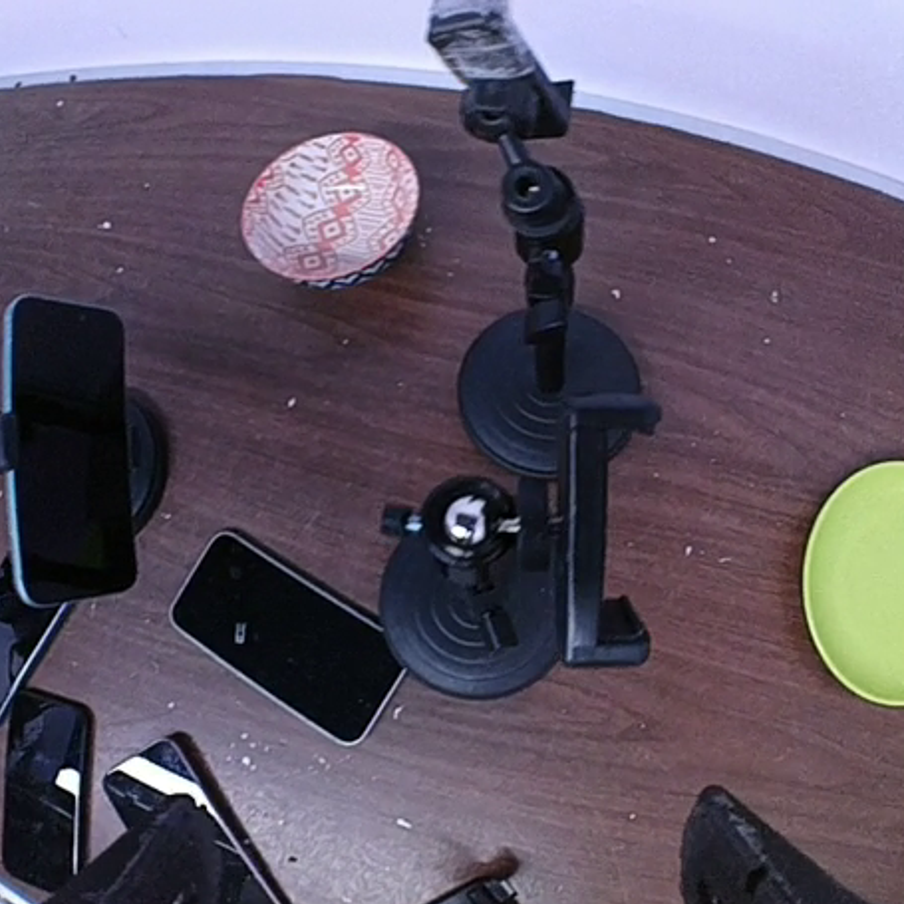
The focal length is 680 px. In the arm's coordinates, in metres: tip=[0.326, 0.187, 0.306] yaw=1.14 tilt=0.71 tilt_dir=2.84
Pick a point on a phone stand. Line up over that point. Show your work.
Phone stand: pixel (461, 567)
Going straight down, the gripper lands at: (501, 708)
Offset right in the picture ≈ -0.005 m
Offset up in the picture ≈ 0.054 m
Picture right, in the arm's axes = (cos(yaw), sin(yaw)) = (cos(1.14), sin(1.14)) = (0.418, 0.909)
Picture up, in the arm's axes = (-sin(yaw), cos(yaw)) = (-0.909, 0.418)
Move = offset right * picture right + offset up * picture up = -0.005 * (0.418, 0.909) + 0.054 * (-0.909, 0.418) = (-0.051, 0.018) m
New position = tip + move = (0.326, 0.187) + (-0.051, 0.018) = (0.275, 0.205) m
Length of the move = sqrt((-0.051)^2 + 0.018^2) = 0.054 m
Already lined up (within 0.02 m)? 0.054 >= 0.02, so no
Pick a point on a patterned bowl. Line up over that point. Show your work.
Patterned bowl: pixel (330, 209)
Going straight down, the gripper lands at: (501, 708)
Offset right in the picture ≈ -0.107 m
Offset up in the picture ≈ 0.334 m
Picture right, in the arm's axes = (cos(yaw), sin(yaw)) = (cos(1.14), sin(1.14)) = (0.418, 0.909)
Picture up, in the arm's axes = (-sin(yaw), cos(yaw)) = (-0.909, 0.418)
Move = offset right * picture right + offset up * picture up = -0.107 * (0.418, 0.909) + 0.334 * (-0.909, 0.418) = (-0.348, 0.042) m
New position = tip + move = (0.326, 0.187) + (-0.348, 0.042) = (-0.022, 0.229) m
Length of the move = sqrt((-0.348)^2 + 0.042^2) = 0.351 m
Already lined up (within 0.02 m)? 0.351 >= 0.02, so no
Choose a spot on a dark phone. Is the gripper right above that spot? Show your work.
Dark phone: pixel (48, 750)
Going straight down, the gripper lands at: (501, 708)
Offset right in the picture ≈ -0.310 m
Offset up in the picture ≈ -0.048 m
Picture right, in the arm's axes = (cos(yaw), sin(yaw)) = (cos(1.14), sin(1.14)) = (0.418, 0.909)
Picture up, in the arm's axes = (-sin(yaw), cos(yaw)) = (-0.909, 0.418)
Move = offset right * picture right + offset up * picture up = -0.310 * (0.418, 0.909) + (-0.048) * (-0.909, 0.418) = (-0.086, -0.302) m
New position = tip + move = (0.326, 0.187) + (-0.086, -0.302) = (0.240, -0.115) m
Length of the move = sqrt((-0.086)^2 + (-0.302)^2) = 0.314 m
Lined up (within 0.02 m)? 0.314 >= 0.02, so no
